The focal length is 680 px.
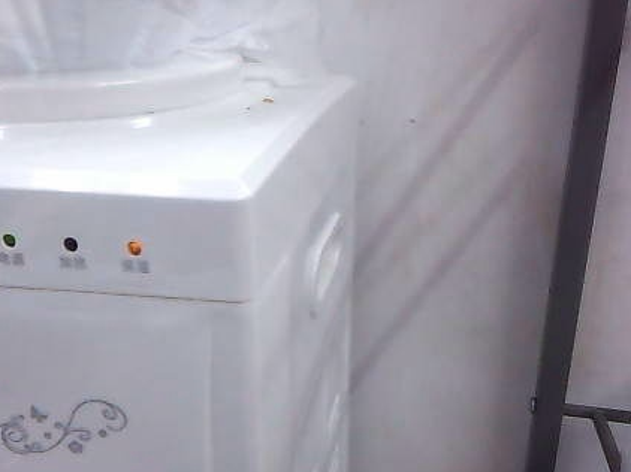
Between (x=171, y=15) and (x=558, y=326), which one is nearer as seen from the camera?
(x=171, y=15)

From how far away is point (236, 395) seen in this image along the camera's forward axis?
252mm

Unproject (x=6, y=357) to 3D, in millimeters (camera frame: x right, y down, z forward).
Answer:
(-122, 48, 262)

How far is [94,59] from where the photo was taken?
32.5 cm

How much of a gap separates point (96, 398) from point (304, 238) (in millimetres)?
121

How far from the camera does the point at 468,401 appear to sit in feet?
1.876

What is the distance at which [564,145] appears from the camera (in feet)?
1.596

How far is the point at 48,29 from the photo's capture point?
0.981ft

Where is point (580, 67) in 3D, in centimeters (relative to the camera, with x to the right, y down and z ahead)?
(17.5, -11.1, 46.4)

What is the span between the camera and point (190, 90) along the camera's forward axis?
0.334 meters

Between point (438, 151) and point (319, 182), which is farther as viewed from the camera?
point (438, 151)

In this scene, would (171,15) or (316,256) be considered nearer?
(171,15)

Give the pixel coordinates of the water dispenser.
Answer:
(66,351)

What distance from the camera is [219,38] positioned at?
362 millimetres

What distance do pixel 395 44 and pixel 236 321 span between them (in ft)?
1.012

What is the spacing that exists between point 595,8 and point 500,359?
0.880 feet

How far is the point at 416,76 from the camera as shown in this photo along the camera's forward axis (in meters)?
0.493

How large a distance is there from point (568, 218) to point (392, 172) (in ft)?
0.421
